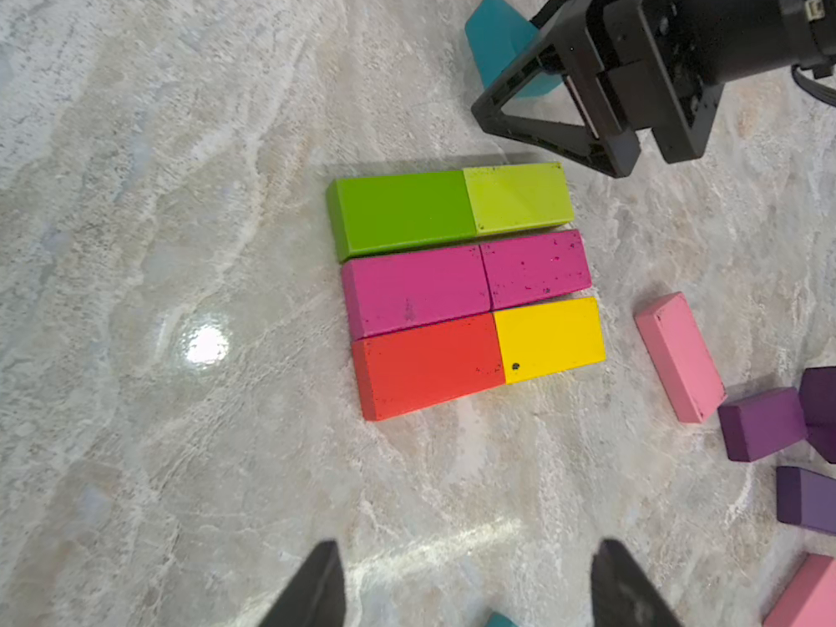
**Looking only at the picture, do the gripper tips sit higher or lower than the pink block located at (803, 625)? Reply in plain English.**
The gripper tips are higher in the picture.

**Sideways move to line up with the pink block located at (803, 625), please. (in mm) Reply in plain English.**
Lining my fingers up with the pink block located at (803, 625) takes a sideways move of 176 millimeters to the right.

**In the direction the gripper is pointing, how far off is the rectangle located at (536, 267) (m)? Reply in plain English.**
The axial distance from the jaws to the rectangle located at (536, 267) is 0.167 meters.

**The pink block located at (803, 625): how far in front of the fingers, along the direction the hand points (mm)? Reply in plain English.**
The remaining forward travel before the fingers are even with the pink block located at (803, 625) is 117 millimeters.

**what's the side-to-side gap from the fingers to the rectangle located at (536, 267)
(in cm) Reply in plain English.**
Centering the tool tip on the rectangle located at (536, 267) calls for a sideways translation of 3.1 centimeters to the right.

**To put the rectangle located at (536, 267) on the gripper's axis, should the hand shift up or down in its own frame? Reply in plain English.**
In the gripper's own frame, the vertical direction toward the rectangle located at (536, 267) is down.

